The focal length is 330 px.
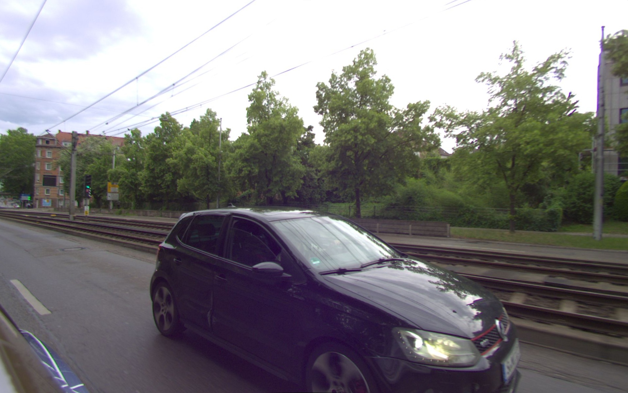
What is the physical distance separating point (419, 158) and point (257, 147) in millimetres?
12593

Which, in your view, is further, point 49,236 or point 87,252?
point 49,236

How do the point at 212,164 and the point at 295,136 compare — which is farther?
the point at 212,164

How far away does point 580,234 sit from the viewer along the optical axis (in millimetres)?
16764

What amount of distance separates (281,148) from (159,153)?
19.4m

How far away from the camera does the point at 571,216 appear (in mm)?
21781

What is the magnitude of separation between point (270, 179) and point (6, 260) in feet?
70.9

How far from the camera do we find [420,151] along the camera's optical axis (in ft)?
71.1

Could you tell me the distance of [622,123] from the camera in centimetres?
1423

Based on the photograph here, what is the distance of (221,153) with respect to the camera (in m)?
35.9

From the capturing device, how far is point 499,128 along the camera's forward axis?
1599 cm

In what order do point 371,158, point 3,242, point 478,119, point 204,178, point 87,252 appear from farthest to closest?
point 204,178 > point 371,158 > point 478,119 > point 3,242 > point 87,252

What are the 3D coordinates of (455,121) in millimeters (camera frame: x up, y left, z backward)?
(3890, -8003, -17846)

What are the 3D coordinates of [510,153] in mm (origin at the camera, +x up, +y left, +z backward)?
(2226, -10930, -17749)

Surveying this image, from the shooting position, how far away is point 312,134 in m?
35.1

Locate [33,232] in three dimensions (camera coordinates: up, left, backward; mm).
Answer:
(-1920, 14825, -17558)

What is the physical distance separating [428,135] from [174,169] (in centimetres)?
2753

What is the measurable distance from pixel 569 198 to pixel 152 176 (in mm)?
41981

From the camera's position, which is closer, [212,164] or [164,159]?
[212,164]

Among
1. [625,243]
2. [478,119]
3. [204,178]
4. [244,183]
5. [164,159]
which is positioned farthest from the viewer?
[164,159]

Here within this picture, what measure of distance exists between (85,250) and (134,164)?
1689 inches

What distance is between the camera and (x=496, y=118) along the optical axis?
1566 cm

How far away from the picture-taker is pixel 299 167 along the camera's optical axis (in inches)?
1104
